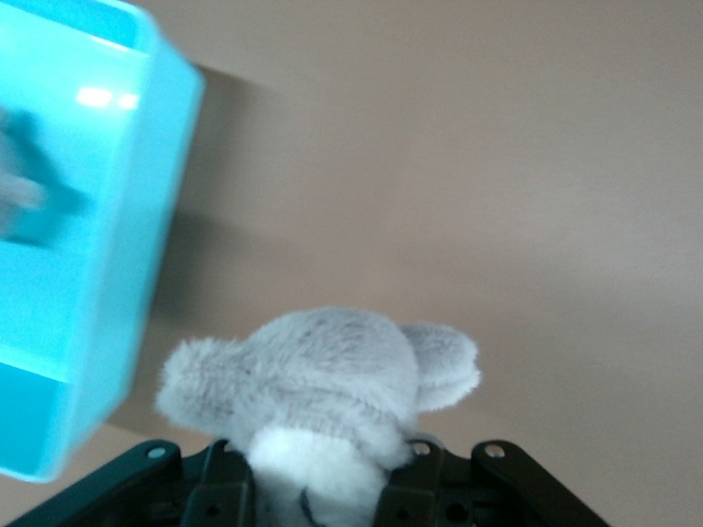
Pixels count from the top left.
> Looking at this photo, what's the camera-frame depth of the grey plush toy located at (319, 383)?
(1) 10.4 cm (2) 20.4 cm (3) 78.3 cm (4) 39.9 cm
1
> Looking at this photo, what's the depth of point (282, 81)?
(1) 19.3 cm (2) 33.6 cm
2
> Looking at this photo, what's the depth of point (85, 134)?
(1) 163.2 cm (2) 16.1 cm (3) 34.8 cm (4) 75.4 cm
3
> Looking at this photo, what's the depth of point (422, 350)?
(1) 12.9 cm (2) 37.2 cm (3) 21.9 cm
1
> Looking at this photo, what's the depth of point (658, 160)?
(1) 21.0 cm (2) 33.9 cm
2
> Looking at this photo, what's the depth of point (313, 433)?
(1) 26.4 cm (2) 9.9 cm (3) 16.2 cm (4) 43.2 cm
2
